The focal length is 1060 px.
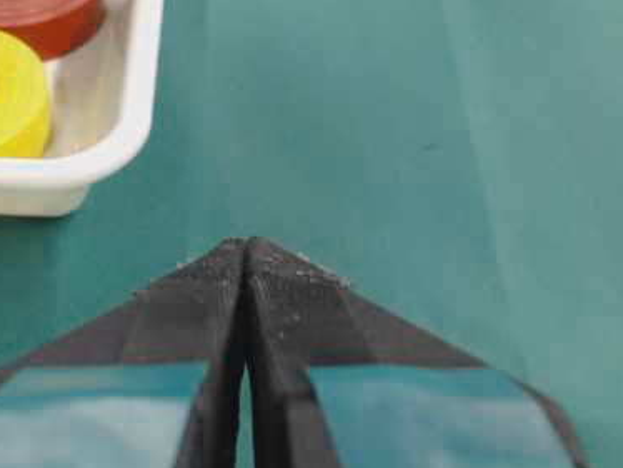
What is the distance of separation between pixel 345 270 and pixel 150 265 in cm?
5.9

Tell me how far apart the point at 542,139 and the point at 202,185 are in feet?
0.405

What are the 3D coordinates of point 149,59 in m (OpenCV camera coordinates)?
(-0.050, -0.055, 0.327)

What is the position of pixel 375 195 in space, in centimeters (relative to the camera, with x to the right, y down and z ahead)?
(2.1, -1.3, 35.2)

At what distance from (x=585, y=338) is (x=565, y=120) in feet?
0.336

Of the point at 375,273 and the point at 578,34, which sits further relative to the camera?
the point at 578,34

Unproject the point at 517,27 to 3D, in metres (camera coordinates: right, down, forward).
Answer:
(0.082, -0.082, 0.431)

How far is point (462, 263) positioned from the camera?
335 millimetres

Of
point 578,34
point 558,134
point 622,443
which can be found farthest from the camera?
point 578,34

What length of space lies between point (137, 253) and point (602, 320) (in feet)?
0.462

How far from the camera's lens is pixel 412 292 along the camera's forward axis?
32.4 cm

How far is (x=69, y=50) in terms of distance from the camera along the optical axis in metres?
0.383

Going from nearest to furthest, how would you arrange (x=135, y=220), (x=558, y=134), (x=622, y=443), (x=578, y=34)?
1. (x=622, y=443)
2. (x=135, y=220)
3. (x=558, y=134)
4. (x=578, y=34)

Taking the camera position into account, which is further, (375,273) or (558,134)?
(558,134)

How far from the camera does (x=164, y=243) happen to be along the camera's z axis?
1.067ft

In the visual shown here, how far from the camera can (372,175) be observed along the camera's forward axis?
35.8cm

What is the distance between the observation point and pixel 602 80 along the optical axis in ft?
1.349

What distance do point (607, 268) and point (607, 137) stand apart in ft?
0.216

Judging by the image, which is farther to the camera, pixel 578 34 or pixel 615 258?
pixel 578 34

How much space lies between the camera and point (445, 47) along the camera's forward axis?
1.364 ft

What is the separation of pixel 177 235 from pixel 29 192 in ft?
0.161

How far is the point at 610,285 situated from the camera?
0.336 m

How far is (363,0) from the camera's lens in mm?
432
